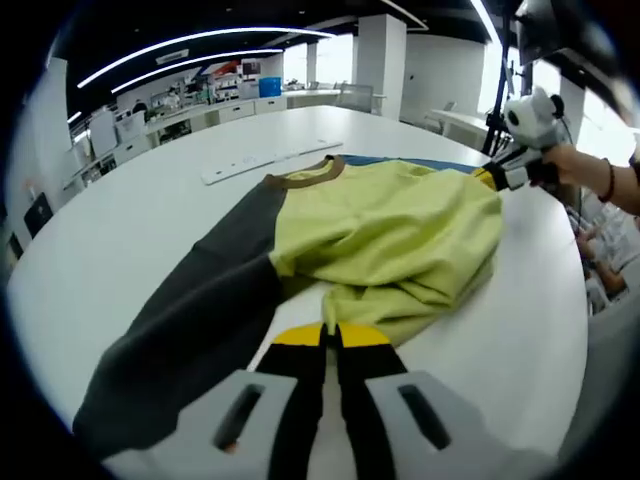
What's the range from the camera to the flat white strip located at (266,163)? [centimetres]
I'd say 34.4 centimetres.
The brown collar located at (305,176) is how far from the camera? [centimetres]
Somewhere near 28.7 centimetres.
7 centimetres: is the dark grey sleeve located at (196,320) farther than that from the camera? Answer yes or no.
Yes
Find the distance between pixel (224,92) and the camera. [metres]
Its depth is about 3.838 metres.
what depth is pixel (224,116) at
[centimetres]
Roughly 167.7 centimetres.
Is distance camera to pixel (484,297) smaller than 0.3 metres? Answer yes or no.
Yes
